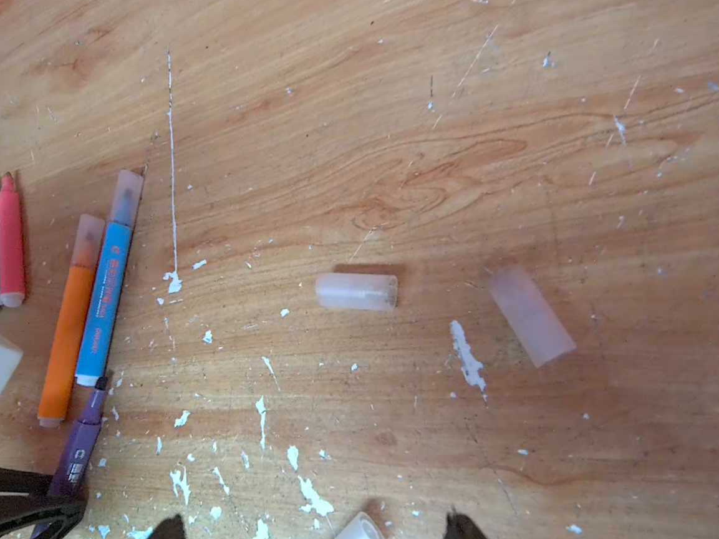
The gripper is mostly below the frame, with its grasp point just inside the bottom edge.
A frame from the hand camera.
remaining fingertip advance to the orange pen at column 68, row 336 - 17.6 cm.
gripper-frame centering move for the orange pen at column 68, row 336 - Left 15.9 cm; down 5.8 cm.
